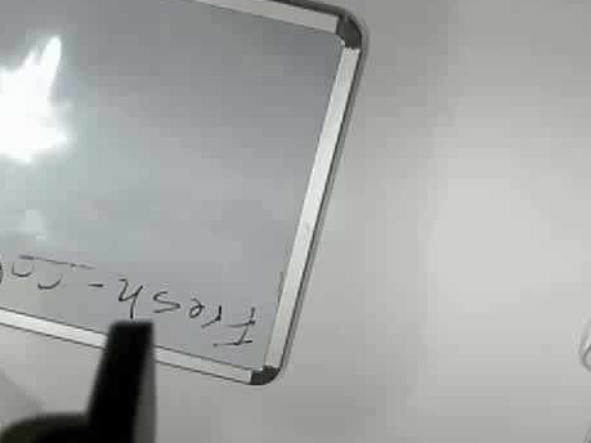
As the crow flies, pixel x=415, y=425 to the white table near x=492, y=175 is 20.1 cm.
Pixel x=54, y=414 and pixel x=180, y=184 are 22.1 cm apart.
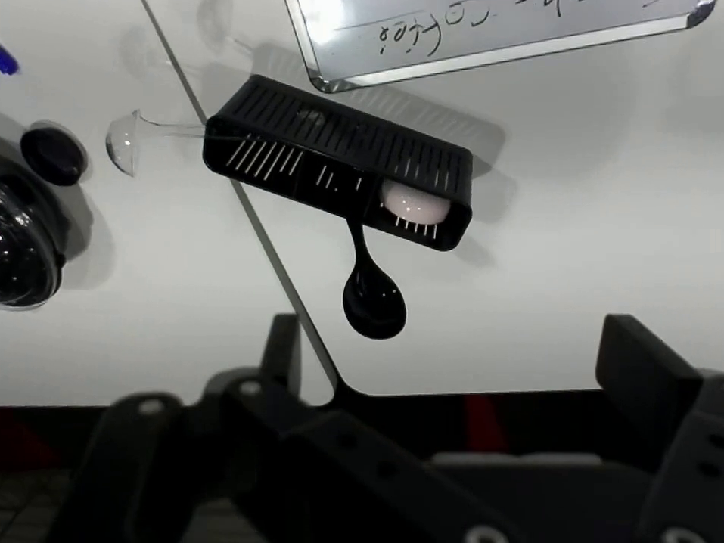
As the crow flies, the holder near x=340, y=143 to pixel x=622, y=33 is 26.3 cm.
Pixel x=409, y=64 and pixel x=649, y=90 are 22.1 cm apart.
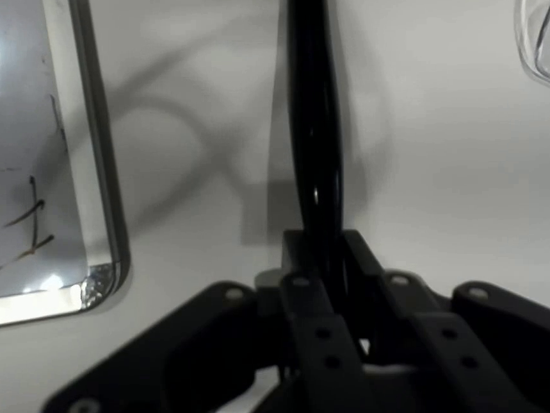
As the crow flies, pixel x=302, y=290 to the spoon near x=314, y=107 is 6.2 cm.
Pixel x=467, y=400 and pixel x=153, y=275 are 15.6 cm apart.
